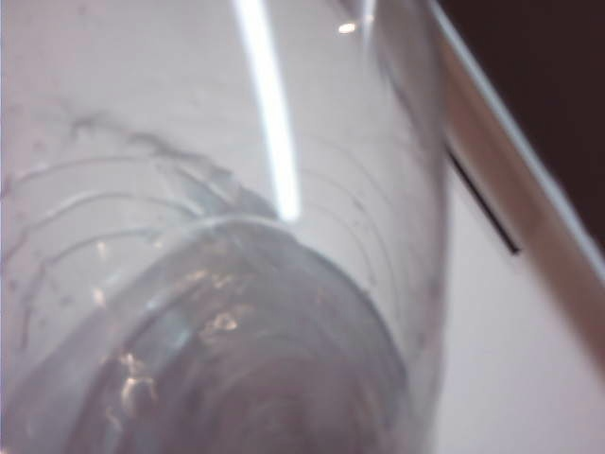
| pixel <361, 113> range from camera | 38.9 cm. |
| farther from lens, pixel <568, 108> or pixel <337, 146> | Pixel <568, 108>. |
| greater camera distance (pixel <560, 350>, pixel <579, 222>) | Pixel <579, 222>. |
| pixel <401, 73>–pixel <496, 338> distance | 27.6 cm. |
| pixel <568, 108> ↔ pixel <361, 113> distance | 25.1 cm. |
